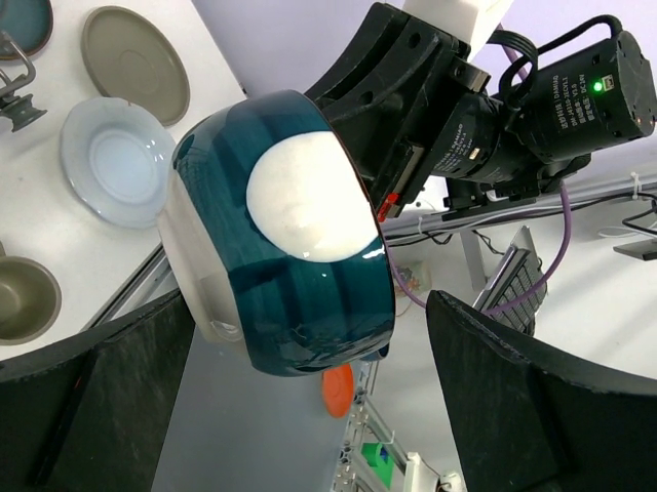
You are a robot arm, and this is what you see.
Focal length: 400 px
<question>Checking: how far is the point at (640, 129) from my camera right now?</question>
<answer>approx. 19.9 cm</answer>
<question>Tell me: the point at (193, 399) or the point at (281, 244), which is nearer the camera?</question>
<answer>the point at (281, 244)</answer>
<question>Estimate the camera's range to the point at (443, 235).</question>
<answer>approx. 81.6 cm</answer>
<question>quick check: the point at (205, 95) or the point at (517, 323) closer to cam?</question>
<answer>the point at (205, 95)</answer>
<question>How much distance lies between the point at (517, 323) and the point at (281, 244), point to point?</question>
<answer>approx. 83.2 cm</answer>
